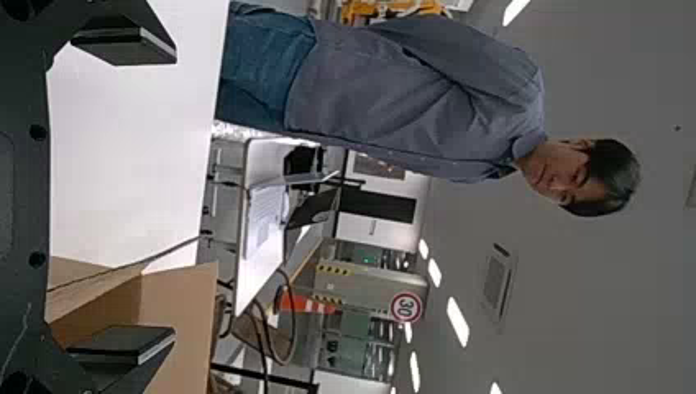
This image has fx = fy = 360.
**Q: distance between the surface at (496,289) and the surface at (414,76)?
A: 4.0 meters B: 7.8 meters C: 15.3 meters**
A: 4.0 meters

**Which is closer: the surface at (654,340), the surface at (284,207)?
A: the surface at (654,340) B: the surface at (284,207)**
B: the surface at (284,207)

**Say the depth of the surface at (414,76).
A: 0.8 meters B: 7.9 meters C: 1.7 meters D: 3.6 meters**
A: 0.8 meters

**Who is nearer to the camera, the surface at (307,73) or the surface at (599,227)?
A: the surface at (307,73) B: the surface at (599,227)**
A: the surface at (307,73)

